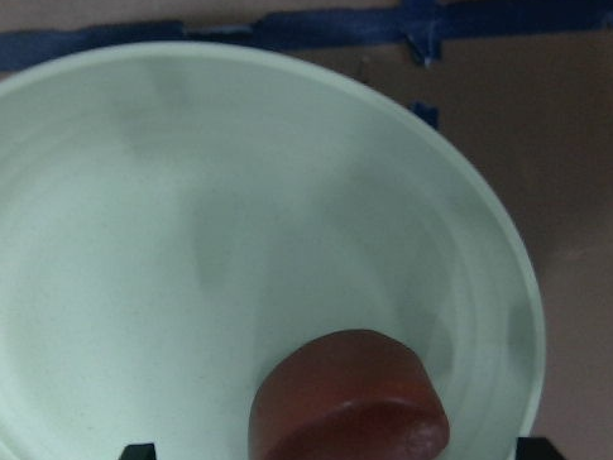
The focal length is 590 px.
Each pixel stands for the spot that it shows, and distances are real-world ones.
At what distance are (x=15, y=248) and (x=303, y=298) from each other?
88mm

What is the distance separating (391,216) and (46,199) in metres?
0.099

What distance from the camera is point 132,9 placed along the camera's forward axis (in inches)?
6.03

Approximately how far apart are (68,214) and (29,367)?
5.8 centimetres

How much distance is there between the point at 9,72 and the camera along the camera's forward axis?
0.158 meters

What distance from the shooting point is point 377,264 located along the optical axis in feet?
0.590

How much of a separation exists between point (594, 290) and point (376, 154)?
3.59 inches

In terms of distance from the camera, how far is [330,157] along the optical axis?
0.535ft

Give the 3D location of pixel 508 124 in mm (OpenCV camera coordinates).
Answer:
(57, -30, 169)

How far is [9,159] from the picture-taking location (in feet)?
0.510

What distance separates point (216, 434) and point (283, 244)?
7.6 centimetres

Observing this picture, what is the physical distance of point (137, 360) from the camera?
19.0 cm

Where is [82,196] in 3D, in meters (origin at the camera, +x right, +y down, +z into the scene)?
(-0.065, -0.010, 0.167)

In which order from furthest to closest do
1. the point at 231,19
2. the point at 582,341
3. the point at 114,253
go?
the point at 582,341 → the point at 114,253 → the point at 231,19

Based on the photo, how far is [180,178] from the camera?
167mm

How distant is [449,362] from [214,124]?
10.5 cm

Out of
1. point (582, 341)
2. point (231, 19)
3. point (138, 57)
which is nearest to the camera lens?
point (138, 57)

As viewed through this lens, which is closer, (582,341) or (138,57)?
(138,57)

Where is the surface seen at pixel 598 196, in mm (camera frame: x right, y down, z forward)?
(87, -10, 178)

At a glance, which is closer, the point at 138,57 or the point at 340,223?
the point at 138,57

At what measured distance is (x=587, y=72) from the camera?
0.539 ft

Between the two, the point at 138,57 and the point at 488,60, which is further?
the point at 488,60

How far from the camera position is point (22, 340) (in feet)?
0.606
